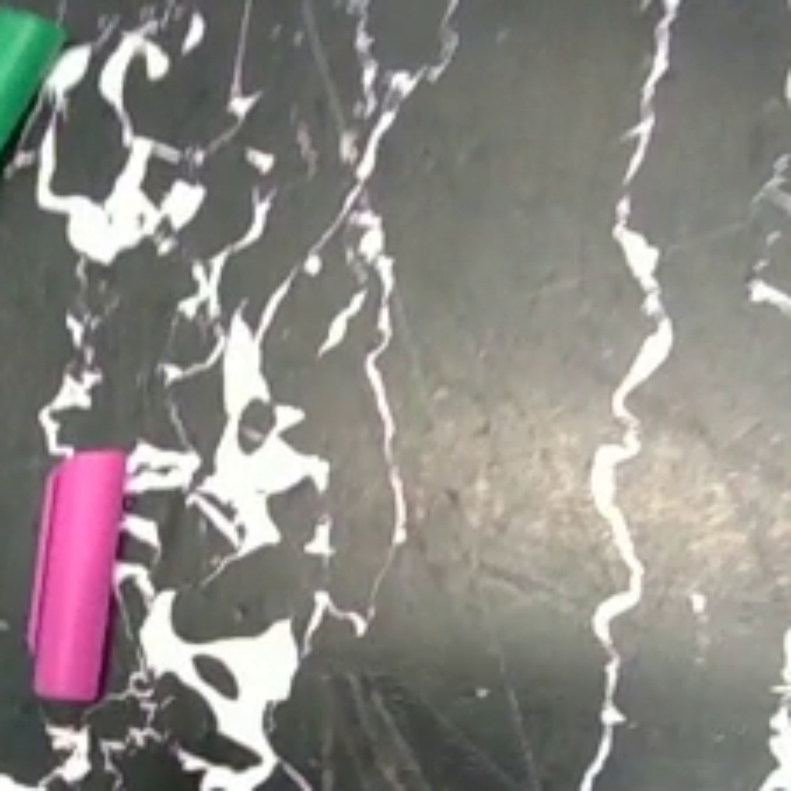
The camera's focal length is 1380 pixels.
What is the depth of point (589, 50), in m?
0.227
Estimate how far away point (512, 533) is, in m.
0.224
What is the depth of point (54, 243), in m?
0.244
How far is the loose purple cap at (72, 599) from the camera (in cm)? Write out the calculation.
Actual size ≈ 4.2 cm
Opposite edges: (62, 704), (87, 450)
Size in pixels = √((87 - 62)² + (704 - 450)²) = 255 px
Distance = focal length · actual size / size in pixels = 1380 · 4.2 / 255 = 22.7 cm
